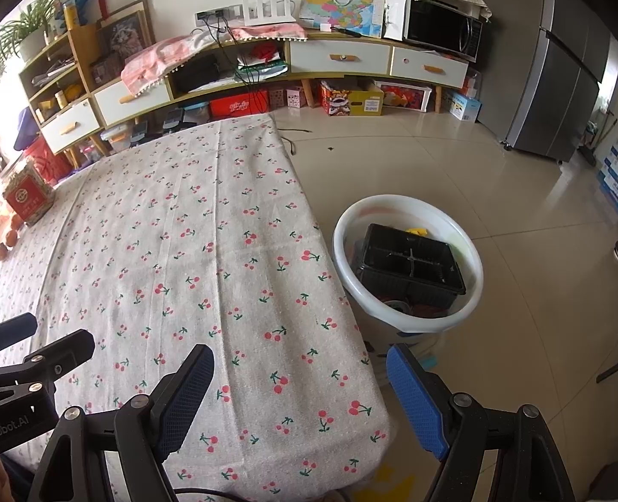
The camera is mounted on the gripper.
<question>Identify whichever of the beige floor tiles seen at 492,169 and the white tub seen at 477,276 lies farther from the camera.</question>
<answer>the beige floor tiles</answer>
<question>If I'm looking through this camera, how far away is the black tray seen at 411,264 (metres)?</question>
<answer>0.270 metres</answer>
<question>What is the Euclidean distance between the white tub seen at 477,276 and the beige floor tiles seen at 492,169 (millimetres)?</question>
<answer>1021 millimetres</answer>
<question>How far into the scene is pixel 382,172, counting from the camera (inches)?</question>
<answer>33.6 inches</answer>
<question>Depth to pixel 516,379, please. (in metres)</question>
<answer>0.438 metres</answer>
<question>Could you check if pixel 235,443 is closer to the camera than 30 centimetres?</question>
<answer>yes</answer>
